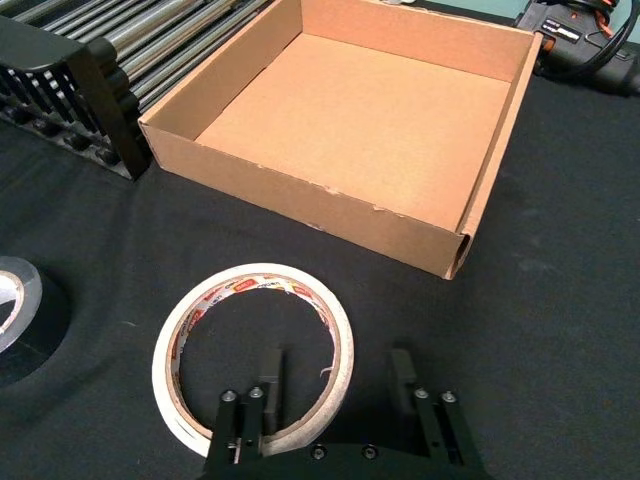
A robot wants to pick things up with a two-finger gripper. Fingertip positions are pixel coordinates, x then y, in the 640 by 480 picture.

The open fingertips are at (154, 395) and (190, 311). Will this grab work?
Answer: No

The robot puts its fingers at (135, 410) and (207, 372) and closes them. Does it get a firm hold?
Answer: Yes

